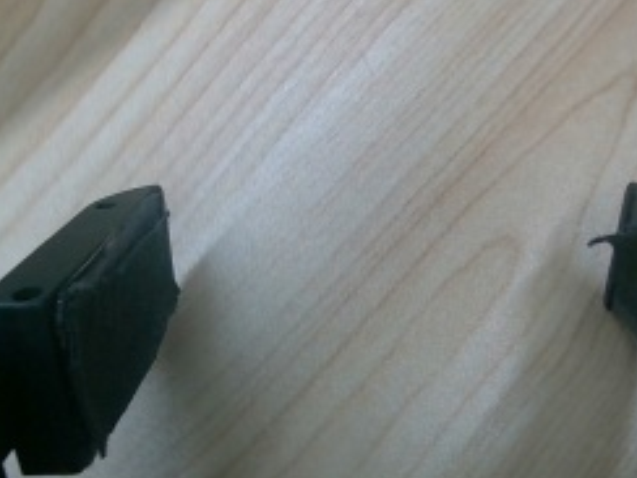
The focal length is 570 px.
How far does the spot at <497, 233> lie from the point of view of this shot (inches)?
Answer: 4.1 in
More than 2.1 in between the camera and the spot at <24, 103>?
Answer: yes
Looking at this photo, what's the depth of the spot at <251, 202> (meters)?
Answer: 0.111 m
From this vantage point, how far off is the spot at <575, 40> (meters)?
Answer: 0.120 m
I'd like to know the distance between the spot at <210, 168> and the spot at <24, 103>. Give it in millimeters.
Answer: 44 mm
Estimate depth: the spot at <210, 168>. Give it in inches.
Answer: 4.5 in
